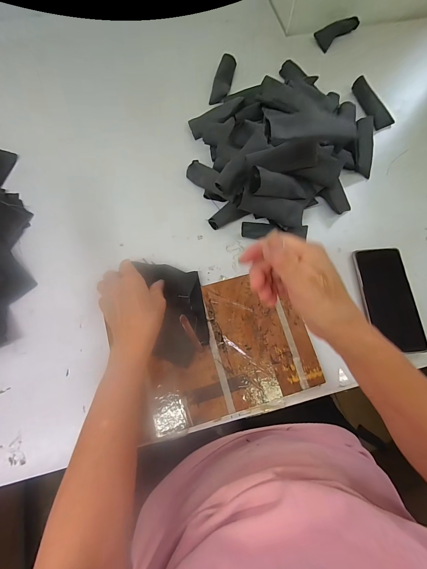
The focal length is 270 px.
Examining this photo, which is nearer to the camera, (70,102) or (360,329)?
(360,329)

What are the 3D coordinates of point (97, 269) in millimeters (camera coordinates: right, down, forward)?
(-178, -23, 417)

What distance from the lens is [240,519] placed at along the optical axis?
0.843 ft

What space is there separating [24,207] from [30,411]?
0.318 metres

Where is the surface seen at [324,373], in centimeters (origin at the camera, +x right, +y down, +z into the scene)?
(15.7, 12.6, 38.4)

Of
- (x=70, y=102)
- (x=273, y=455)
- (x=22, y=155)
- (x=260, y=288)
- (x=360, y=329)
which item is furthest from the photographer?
(x=70, y=102)

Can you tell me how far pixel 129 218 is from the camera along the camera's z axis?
0.449 metres

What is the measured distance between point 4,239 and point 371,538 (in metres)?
0.556

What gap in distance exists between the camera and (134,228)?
0.443 metres

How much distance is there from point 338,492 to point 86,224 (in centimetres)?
47.6

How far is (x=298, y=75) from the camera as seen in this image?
52.0cm

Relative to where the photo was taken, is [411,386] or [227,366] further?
[227,366]

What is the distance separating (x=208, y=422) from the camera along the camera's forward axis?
0.360m

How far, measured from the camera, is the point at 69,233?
438 millimetres

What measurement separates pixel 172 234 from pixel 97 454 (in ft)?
1.000

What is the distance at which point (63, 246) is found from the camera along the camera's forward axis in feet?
1.405

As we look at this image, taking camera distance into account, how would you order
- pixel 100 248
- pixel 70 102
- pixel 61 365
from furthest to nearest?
pixel 70 102 > pixel 100 248 > pixel 61 365

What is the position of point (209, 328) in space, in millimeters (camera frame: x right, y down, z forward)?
(-6, 62, 385)

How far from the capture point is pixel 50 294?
15.89 inches

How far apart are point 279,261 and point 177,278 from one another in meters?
0.202

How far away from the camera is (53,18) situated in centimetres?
59.4

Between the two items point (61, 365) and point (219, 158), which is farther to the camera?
point (219, 158)

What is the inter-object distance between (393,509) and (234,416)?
19.5cm
